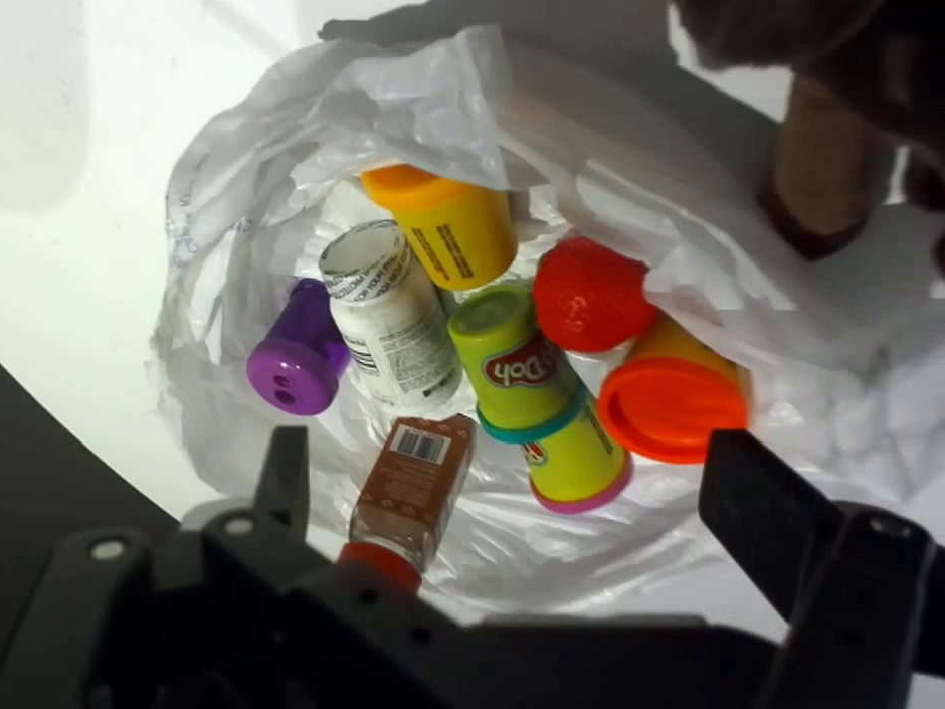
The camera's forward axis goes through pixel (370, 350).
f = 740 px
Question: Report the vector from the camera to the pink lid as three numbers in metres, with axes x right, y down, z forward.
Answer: [0.099, 0.071, 0.340]

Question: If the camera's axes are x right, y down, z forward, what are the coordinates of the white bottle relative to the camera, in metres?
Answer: [0.010, -0.010, 0.309]

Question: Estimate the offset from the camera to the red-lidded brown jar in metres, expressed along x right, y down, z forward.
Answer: [0.024, 0.065, 0.376]

